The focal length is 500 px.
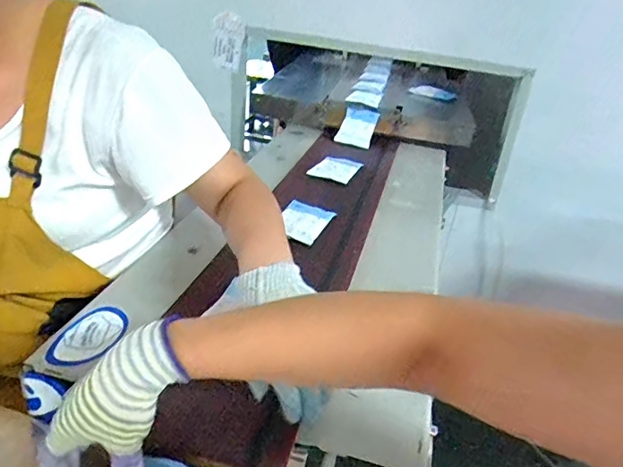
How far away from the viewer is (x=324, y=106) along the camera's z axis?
50.37 inches

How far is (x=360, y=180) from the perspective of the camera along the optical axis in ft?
3.49

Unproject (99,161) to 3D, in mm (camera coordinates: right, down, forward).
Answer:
(-251, -85, 590)

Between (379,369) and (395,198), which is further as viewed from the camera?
(395,198)

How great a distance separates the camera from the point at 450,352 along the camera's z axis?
328 mm

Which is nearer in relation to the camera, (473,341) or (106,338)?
(473,341)

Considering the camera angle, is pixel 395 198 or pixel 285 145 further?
pixel 395 198

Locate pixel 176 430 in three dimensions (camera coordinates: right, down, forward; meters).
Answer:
(-0.128, 0.187, 0.473)

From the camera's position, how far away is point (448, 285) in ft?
5.24

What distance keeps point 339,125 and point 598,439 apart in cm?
108.6

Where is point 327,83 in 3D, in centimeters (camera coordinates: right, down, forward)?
(4.7, -45.4, 151.2)

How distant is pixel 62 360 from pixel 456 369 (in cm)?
41.1

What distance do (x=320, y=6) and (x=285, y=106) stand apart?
27.5 cm

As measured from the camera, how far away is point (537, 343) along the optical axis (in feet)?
0.98

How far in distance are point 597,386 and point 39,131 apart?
23.17 inches

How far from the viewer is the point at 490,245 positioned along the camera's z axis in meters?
1.46

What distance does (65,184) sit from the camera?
1.898 ft

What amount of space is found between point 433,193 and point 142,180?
103.7cm

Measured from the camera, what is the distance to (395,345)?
1.123ft

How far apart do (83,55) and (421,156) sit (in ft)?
3.19

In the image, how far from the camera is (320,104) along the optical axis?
1.28 meters

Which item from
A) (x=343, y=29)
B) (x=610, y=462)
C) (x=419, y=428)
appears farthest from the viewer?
(x=343, y=29)

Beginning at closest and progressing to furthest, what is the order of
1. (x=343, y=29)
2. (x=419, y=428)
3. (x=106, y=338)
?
(x=419, y=428), (x=106, y=338), (x=343, y=29)
